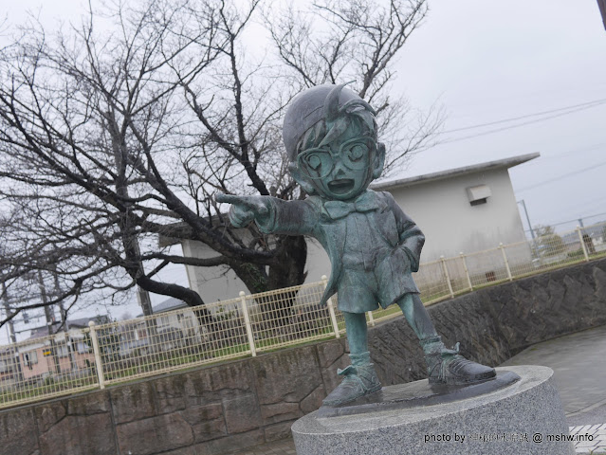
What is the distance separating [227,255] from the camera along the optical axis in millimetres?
12017

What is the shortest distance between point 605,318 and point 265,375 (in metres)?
10.8

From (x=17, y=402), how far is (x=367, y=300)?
6960mm

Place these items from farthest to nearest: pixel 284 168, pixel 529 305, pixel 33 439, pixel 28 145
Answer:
1. pixel 529 305
2. pixel 284 168
3. pixel 28 145
4. pixel 33 439

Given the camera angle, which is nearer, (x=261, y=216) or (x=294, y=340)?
(x=261, y=216)

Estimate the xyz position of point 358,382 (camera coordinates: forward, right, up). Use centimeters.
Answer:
(396, 38, -106)

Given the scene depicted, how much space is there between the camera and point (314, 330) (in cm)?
926

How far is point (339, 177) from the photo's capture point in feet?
13.2

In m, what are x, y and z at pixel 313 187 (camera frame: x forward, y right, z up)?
(4.15, 0.07, 0.29)

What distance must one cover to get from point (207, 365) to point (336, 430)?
6.20 meters

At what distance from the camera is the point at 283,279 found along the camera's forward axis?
13.3 m

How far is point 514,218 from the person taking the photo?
19572 mm

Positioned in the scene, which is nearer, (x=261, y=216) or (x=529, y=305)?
(x=261, y=216)

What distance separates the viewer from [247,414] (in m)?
8.60

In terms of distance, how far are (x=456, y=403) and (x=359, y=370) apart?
102cm

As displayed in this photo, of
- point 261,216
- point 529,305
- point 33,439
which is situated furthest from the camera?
point 529,305

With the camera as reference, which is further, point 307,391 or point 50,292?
point 50,292

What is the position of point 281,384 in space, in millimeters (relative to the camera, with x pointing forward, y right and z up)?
(8737, -328, -2361)

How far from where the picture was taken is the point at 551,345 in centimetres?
1391

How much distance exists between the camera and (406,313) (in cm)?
404

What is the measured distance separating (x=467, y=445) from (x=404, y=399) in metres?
0.53

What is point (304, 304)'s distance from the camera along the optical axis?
930cm

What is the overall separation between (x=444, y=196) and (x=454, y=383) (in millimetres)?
15935
